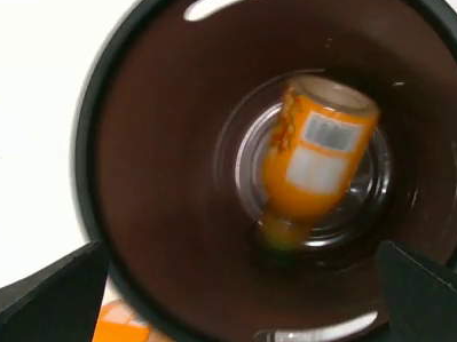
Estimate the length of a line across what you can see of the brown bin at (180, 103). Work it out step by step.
Real size ≈ 19.3 cm
Opposite edges: (127, 298), (447, 6)
Size in pixels = sqrt((447 - 127)^2 + (298 - 6)^2) = 433 px
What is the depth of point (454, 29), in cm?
18.5
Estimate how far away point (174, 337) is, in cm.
21.2
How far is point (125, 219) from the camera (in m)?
0.24
